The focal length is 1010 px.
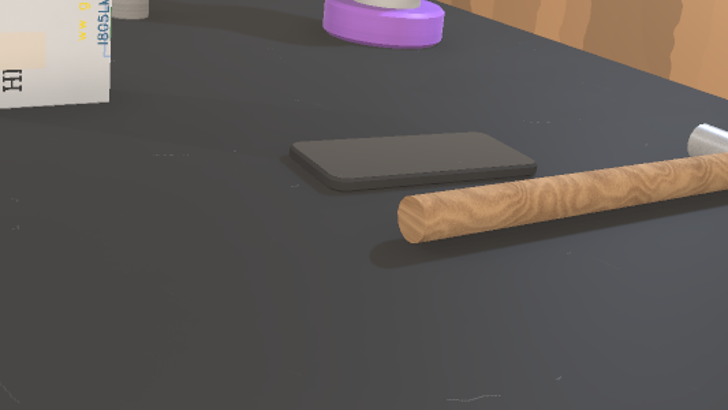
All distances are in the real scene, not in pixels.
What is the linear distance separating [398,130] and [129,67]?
0.230 metres

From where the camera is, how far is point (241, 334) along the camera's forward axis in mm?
421

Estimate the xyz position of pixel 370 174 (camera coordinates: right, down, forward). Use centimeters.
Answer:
(0.4, -1.8, 59.7)

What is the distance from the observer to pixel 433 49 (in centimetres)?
99.1

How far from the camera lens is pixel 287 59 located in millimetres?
886

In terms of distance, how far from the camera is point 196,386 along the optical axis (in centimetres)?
38.2

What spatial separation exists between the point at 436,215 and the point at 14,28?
12.44 inches

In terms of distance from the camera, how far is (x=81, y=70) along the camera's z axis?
2.264 ft

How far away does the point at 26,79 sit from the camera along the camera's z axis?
673 mm

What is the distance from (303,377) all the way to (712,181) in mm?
353

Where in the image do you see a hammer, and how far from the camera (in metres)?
(620, 187), 0.588 metres

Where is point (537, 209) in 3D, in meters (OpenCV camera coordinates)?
(0.095, 0.003, 0.553)

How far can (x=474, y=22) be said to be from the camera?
1161 mm

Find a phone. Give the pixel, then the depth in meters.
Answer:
(410, 160), 0.629 meters

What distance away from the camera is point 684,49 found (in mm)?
1242
